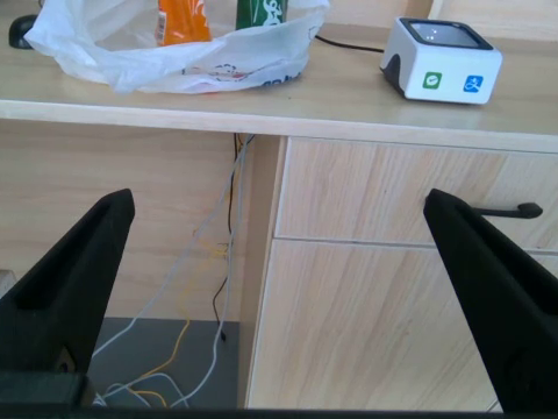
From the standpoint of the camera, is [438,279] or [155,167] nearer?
[438,279]

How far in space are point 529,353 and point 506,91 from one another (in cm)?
52.2

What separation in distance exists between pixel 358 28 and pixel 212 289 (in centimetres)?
81.9

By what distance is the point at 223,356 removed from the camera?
1.173m

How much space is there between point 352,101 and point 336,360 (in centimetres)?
40.7

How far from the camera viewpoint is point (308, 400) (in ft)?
2.219

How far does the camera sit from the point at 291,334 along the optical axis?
566mm

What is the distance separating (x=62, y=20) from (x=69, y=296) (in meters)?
0.314

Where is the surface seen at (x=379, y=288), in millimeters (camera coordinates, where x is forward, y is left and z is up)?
(522, -137, -107)

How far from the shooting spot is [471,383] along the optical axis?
0.672 m

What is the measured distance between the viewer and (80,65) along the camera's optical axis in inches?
13.33

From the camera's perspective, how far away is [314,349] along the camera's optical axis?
1.934 feet

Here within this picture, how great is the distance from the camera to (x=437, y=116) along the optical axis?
40.4 cm

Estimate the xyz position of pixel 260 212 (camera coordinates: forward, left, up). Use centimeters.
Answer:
(54.9, 2.5, -0.5)

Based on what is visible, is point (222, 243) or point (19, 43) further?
point (222, 243)

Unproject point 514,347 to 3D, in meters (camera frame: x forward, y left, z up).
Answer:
(0.090, -0.054, -0.032)

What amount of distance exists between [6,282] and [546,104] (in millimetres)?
1339

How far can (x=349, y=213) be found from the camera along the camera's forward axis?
1.441ft

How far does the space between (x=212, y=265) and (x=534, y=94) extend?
2.826 ft

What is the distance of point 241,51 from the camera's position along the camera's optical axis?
0.383 m

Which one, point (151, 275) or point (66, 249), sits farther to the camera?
point (151, 275)

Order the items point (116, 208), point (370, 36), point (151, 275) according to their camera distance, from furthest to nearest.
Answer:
point (151, 275), point (370, 36), point (116, 208)

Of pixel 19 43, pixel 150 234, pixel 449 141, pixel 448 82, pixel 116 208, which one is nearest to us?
pixel 116 208
